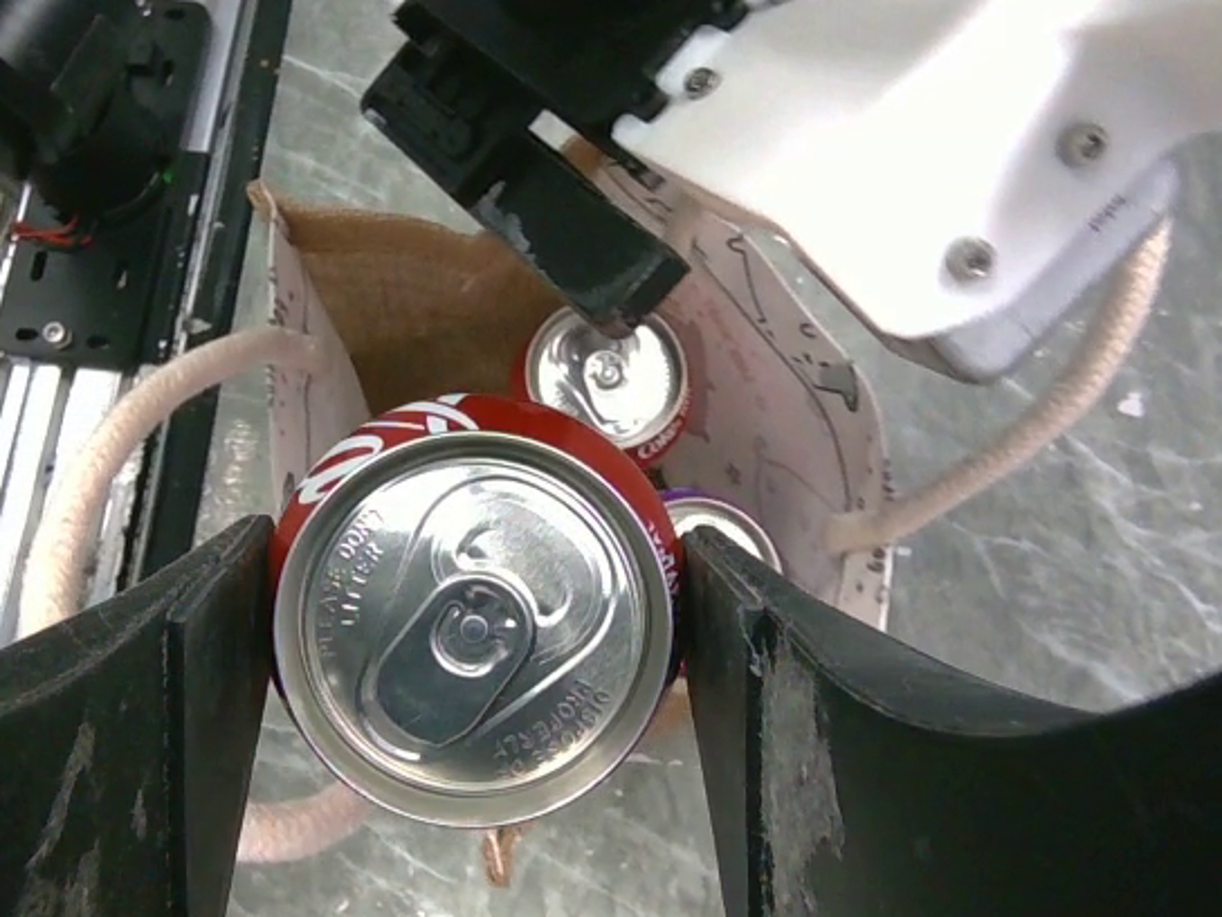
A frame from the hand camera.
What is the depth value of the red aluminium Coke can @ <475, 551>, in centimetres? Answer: 12 centimetres, roughly.
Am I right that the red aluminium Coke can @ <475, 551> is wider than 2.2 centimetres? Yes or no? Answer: Yes
